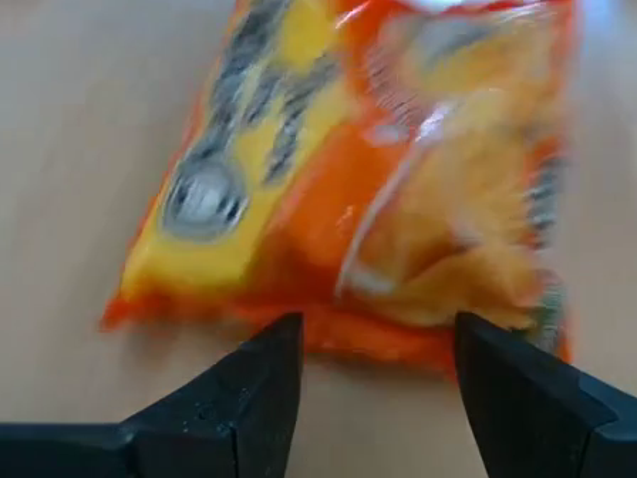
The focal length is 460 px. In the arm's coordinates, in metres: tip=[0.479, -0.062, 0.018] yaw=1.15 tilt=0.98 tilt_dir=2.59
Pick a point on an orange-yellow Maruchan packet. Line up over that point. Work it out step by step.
Orange-yellow Maruchan packet: pixel (353, 206)
Where the gripper would land: (373, 334)
Error right in the picture ≈ -0.008 m
Error up in the picture ≈ 0.023 m
Picture right, in the arm's axes = (cos(yaw), sin(yaw)) = (cos(1.15), sin(1.15)) = (0.408, 0.913)
Picture up, in the arm's axes = (-sin(yaw), cos(yaw)) = (-0.913, 0.408)
Move = error right * picture right + error up * picture up = -0.008 * (0.408, 0.913) + 0.023 * (-0.913, 0.408) = (-0.024, 0.002) m
Target = tip + move = (0.479, -0.062) + (-0.024, 0.002) = (0.455, -0.060) m
Distance to move = sqrt((-0.024)^2 + 0.002^2) = 0.024 m
Already lined up (within 0.02 m)? 0.024 >= 0.02, so no
